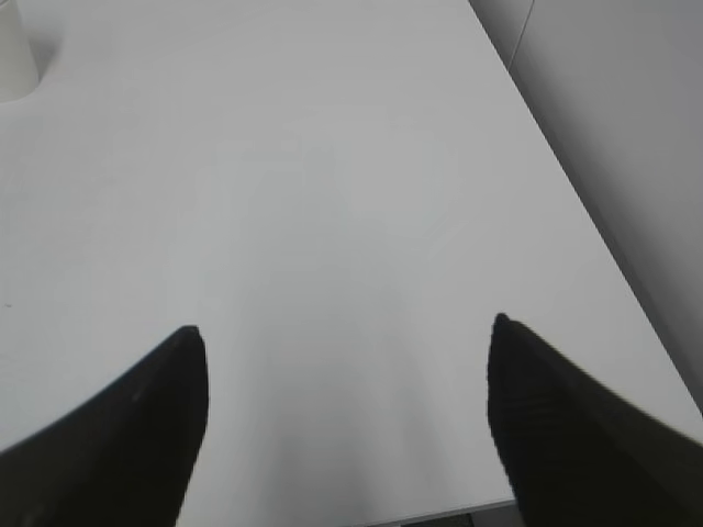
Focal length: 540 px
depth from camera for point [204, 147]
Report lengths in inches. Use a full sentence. The camera sees point [204, 147] at a depth of 18.0 inches.
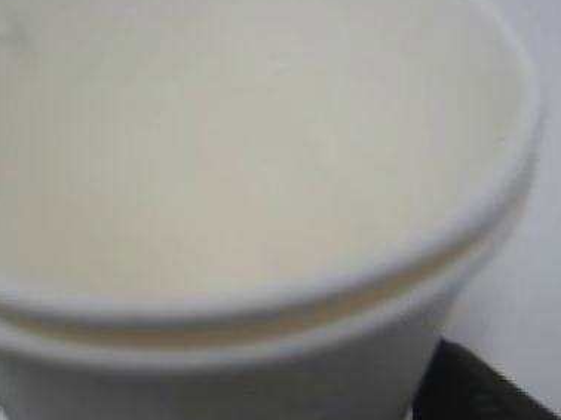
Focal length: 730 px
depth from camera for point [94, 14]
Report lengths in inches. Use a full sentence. The camera sees point [94, 14] at a depth of 4.3 inches.
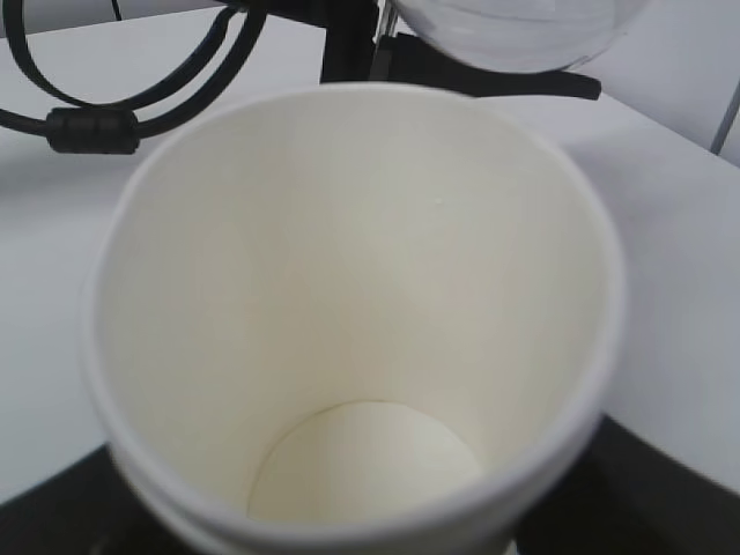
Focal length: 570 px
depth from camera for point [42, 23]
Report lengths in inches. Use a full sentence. The camera sees point [42, 23] at a depth of 23.3 inches.
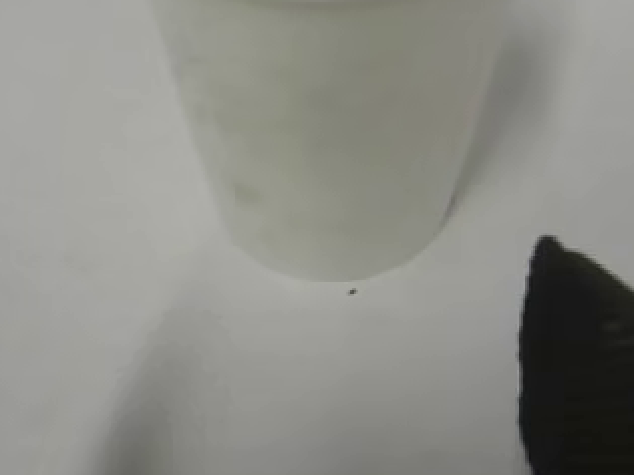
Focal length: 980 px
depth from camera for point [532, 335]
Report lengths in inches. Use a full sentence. The camera sees point [532, 335] at a depth of 4.7 inches.
